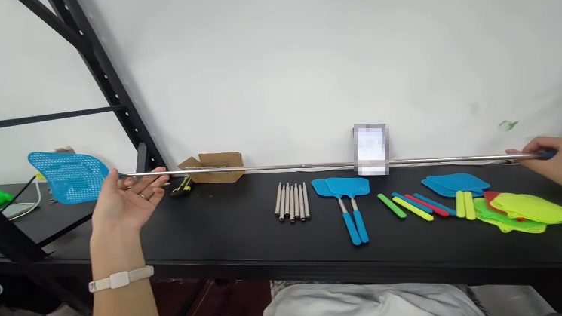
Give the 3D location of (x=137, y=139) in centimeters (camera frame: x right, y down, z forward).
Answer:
(-40.4, -6.9, 74.2)

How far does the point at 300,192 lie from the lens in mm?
554

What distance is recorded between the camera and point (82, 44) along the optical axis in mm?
607

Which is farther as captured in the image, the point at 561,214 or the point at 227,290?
the point at 227,290

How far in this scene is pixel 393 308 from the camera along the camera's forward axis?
35.9cm

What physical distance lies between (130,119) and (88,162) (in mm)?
414

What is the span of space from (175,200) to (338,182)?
42.7 centimetres

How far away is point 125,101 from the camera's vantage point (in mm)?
689

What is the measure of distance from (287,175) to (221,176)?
0.599 feet

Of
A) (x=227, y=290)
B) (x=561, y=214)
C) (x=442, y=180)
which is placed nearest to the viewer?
(x=561, y=214)

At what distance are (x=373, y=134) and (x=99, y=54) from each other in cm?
69.0

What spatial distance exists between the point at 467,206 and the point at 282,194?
36.8 centimetres

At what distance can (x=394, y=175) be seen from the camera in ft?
1.94

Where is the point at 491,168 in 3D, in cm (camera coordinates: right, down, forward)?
(55.4, 3.5, 57.5)

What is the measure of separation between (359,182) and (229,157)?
39.5 cm

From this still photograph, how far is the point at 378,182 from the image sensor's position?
0.56m

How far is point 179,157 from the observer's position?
77.3 centimetres

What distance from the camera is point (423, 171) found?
60.0 centimetres

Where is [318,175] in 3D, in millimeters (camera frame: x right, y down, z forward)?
(106, 62, 639)

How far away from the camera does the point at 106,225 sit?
0.962 ft

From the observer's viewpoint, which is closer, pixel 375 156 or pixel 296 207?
pixel 296 207

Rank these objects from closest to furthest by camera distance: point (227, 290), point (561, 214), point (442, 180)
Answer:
point (561, 214) → point (442, 180) → point (227, 290)

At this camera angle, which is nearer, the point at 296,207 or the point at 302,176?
the point at 296,207
